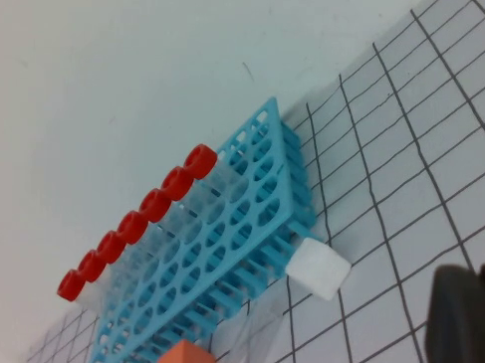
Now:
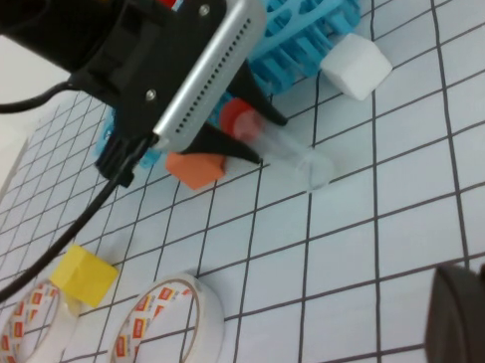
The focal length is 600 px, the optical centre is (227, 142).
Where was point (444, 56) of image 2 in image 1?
[393, 250]
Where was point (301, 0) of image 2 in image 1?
[258, 213]
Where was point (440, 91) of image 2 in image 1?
[396, 286]
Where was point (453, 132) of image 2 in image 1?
[415, 328]
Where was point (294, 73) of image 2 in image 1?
[265, 277]
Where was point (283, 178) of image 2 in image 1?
out of view
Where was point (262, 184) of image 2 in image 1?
out of view
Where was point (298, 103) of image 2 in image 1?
[274, 308]
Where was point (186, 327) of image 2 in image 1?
out of view
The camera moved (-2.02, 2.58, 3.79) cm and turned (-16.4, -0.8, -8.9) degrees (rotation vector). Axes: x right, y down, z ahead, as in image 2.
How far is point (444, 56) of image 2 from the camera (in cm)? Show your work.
In image 1: (393, 250)
Lens distortion: small
With the camera's turn undone = (393, 250) rotated by (16.4, 0.8, 8.9) degrees = (394, 102)
Shift in x = 394 − 444 = -50 px
Pixels from centre = 394 − 227 = 167 px
Depth = (focal length × move right − pixels from centre × move ahead) / shift = (600 × (-2.02) − 167 × 3.79) / (-50) = (-1212 − 632.93) / (-50) = -1844.93 / (-50) = 36.9 cm
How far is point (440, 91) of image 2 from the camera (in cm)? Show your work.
In image 1: (396, 286)
Lens distortion: small
With the camera's turn undone = (396, 286) rotated by (16.4, 0.8, 8.9) degrees = (389, 137)
Shift in x = 389 − 440 = -51 px
Pixels from centre = 389 − 227 = 162 px
Depth = (focal length × move right − pixels from centre × move ahead) / shift = (600 × (-2.02) − 162 × 3.79) / (-51) = (-1212 − 613.98) / (-51) = -1825.98 / (-51) = 35.8 cm
